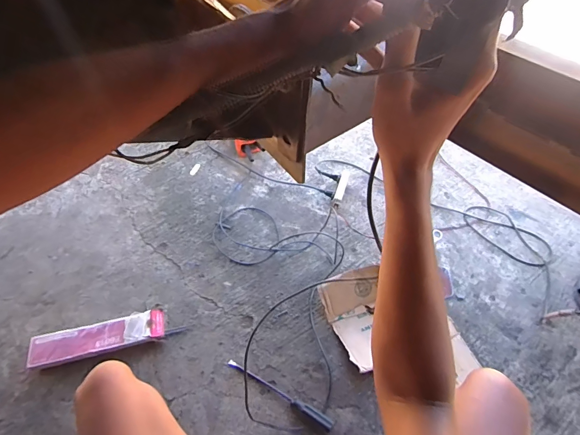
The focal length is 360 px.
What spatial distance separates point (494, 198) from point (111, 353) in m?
1.24

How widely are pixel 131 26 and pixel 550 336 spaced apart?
107.1 centimetres

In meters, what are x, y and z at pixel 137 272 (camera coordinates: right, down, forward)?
(-0.447, 0.160, 1.053)

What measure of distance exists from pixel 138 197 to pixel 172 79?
1128 mm

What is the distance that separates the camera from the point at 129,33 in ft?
0.86

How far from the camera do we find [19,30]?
22.3 centimetres

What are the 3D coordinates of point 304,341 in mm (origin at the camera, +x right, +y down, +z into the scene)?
(36, 309, 894)

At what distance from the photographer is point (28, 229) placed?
1.18 m

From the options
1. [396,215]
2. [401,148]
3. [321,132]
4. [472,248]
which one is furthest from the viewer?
[472,248]

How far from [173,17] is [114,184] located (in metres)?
1.17

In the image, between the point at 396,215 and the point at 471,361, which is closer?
the point at 396,215

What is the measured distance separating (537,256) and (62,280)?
139.4 centimetres

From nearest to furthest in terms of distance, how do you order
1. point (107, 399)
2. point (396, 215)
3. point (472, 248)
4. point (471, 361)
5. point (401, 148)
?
1. point (401, 148)
2. point (396, 215)
3. point (107, 399)
4. point (471, 361)
5. point (472, 248)

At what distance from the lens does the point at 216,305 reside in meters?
0.98

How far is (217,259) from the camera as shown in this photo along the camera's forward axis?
3.517ft

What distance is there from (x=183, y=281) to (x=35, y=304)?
40.7cm

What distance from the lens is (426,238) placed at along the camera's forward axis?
0.995ft

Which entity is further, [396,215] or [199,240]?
[199,240]

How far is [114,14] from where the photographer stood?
251mm

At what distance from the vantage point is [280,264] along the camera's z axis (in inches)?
41.11

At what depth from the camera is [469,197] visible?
1220 millimetres

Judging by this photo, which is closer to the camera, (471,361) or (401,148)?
(401,148)

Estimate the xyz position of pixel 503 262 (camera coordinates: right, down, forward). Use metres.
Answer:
(0.616, 0.130, 1.035)
